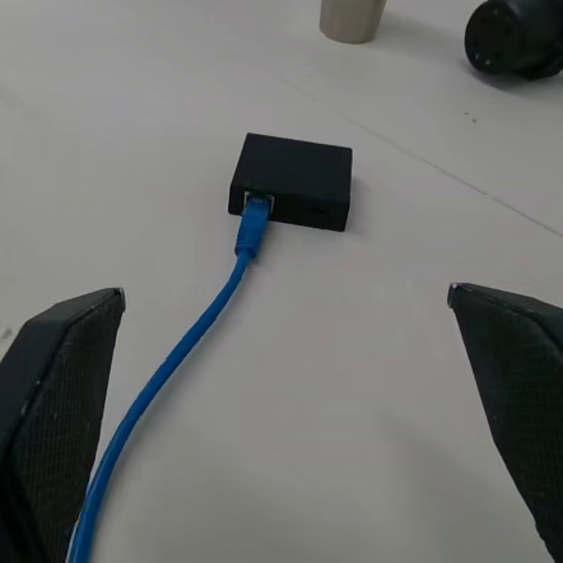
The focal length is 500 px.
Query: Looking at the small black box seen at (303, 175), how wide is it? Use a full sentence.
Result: The small black box seen at (303, 175) is roughly 55mm across.
